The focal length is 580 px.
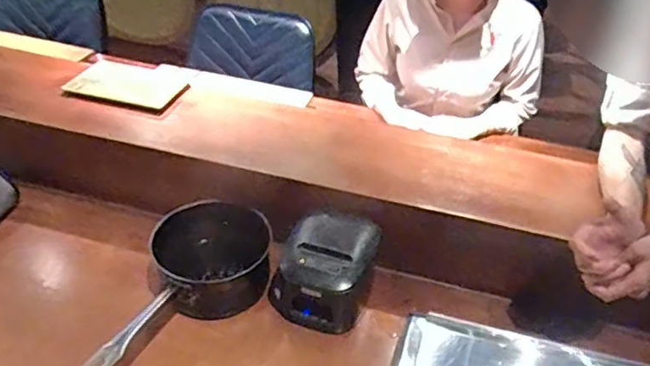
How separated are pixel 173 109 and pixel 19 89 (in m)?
0.285

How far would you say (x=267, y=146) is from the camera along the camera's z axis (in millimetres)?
1208

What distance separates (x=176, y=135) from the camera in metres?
1.122

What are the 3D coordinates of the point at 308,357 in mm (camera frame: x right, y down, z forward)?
(-24, 262, 863)

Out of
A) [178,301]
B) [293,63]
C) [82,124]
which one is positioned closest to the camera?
[178,301]

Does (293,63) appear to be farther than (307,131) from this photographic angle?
Yes

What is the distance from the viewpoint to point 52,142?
3.527 feet

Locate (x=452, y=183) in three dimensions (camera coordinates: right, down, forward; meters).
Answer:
(0.217, 0.001, 0.979)

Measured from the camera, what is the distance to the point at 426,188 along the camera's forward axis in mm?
965

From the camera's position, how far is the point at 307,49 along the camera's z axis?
1695mm

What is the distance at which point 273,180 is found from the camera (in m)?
0.982

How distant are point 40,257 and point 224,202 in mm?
336

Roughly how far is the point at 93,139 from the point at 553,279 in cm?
83.6

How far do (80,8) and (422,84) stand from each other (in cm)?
121.0

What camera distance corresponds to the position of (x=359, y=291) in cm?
93.5

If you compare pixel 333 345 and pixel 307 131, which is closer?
pixel 333 345

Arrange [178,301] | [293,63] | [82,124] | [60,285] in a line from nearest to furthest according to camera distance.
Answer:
[178,301]
[60,285]
[82,124]
[293,63]

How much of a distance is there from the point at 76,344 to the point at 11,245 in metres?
0.253

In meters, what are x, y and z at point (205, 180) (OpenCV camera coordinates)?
(-0.214, -0.005, 1.058)

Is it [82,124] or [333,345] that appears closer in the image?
[333,345]

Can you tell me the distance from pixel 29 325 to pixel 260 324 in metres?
0.359

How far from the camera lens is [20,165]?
1.117 meters

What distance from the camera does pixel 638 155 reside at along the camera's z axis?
3.055 feet
